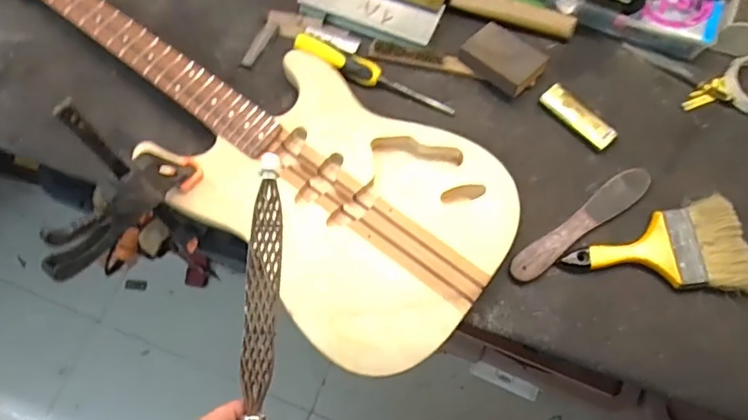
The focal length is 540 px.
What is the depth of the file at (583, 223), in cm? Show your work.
Edge pixels: (511, 275), (648, 172)
Actual span ≈ 22.1 cm
Apparent span = √((648 - 511)² + (275 - 172)²) = 171 px
Depth = focal length · actual span / apparent span = 540 · 22.1 / 171 = 69.8 cm
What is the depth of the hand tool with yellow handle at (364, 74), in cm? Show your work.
Edge pixels: (294, 38), (450, 115)
Actual span ≈ 24.2 cm
Apparent span = √((450 - 294)² + (115 - 38)²) = 174 px
Depth = focal length · actual span / apparent span = 540 · 24.2 / 174 = 75.1 cm
